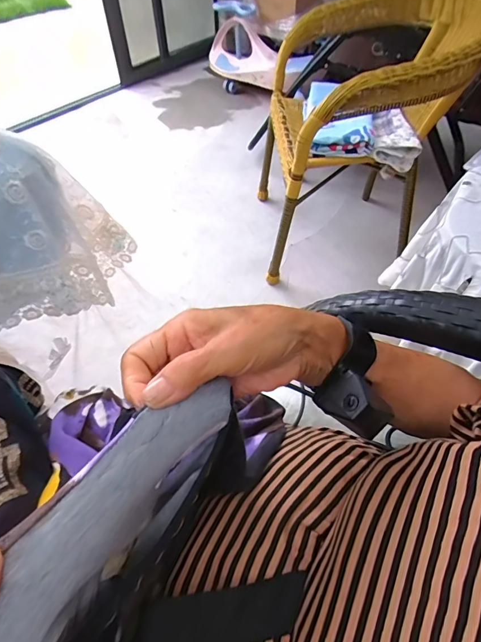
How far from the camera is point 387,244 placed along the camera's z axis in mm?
1479

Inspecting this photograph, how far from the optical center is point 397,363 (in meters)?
0.316

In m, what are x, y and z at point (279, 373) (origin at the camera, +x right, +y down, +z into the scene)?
(0.028, 0.037, 0.271)

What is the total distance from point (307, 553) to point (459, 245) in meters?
0.460

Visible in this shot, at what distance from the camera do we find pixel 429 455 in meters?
0.264

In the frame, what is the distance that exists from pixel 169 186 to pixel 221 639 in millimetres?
1653

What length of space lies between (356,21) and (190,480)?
56.00 inches

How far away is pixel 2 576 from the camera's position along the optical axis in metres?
0.166

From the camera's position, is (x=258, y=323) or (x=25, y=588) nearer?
(x=25, y=588)

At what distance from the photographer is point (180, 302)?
125.8 cm

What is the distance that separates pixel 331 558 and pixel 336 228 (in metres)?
1.406

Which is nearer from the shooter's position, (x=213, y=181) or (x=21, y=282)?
(x=21, y=282)

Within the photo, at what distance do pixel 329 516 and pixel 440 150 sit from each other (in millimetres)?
1375

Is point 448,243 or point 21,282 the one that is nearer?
point 21,282

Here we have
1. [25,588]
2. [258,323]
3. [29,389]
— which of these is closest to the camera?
[25,588]

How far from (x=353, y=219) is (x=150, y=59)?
1.780 meters

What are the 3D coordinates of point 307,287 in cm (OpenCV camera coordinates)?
(22.6, -11.1, 128.5)

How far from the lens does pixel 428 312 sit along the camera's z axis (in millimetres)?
357

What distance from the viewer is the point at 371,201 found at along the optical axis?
1.551m

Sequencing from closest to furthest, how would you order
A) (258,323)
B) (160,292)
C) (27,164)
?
(258,323) < (27,164) < (160,292)

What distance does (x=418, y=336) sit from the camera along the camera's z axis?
1.197 ft

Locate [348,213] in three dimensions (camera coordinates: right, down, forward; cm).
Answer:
(43.7, -43.4, 154.1)

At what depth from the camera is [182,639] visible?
0.230 meters
